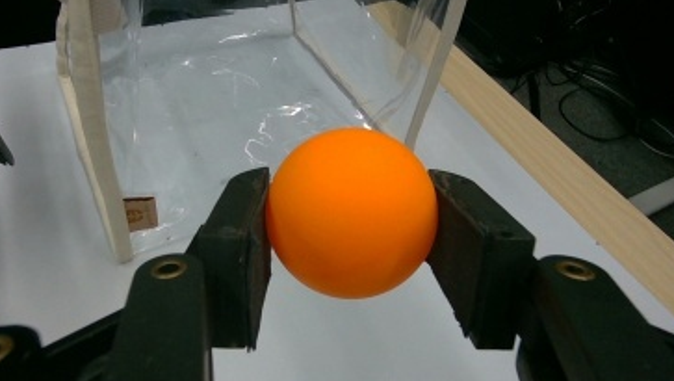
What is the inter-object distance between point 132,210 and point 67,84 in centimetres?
19.2

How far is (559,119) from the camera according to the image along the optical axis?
149.2cm

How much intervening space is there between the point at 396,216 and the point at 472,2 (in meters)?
1.708

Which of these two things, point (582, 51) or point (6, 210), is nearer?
point (6, 210)

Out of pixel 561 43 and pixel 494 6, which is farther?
pixel 561 43

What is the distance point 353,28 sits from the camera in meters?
0.478

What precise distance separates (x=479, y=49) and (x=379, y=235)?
1.739 metres

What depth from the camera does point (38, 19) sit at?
3.586ft

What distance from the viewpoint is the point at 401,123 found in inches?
13.97

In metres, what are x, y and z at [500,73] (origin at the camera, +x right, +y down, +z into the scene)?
(0.629, -0.452, 1.577)

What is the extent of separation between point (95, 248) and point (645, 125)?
1.819 m

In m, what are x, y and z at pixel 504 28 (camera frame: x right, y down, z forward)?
(0.623, -0.604, 1.518)

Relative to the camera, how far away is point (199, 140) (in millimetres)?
339

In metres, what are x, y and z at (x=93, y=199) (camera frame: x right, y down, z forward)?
(-0.180, 0.007, 0.289)

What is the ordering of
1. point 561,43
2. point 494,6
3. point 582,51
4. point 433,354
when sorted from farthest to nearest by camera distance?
1. point 582,51
2. point 561,43
3. point 494,6
4. point 433,354

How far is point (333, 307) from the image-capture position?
276 millimetres

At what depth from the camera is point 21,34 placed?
110.4 centimetres

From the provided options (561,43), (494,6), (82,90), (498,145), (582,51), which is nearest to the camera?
(82,90)

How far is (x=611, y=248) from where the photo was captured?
1.232ft

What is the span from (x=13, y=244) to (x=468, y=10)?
5.506ft

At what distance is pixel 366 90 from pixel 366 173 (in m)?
0.348

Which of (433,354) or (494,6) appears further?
(494,6)

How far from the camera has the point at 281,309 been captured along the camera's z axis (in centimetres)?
26.9
